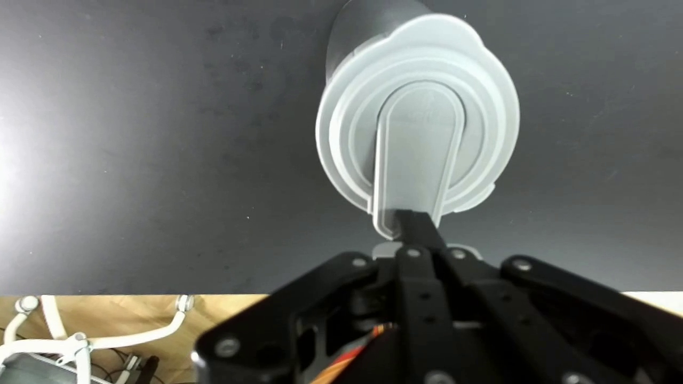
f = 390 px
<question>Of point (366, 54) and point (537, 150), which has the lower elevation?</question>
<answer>Point (537, 150).</answer>
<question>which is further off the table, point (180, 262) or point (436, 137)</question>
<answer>Point (436, 137).</answer>
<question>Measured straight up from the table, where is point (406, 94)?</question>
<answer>243 millimetres.</answer>
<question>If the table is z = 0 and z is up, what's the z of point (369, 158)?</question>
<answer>241 millimetres.</answer>
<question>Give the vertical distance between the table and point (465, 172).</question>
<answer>238 millimetres.</answer>
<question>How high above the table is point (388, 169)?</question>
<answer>245 millimetres.</answer>
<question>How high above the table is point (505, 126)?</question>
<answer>238 millimetres.</answer>
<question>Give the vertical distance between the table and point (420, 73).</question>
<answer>244 millimetres.</answer>
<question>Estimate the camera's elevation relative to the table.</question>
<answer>400 millimetres.</answer>
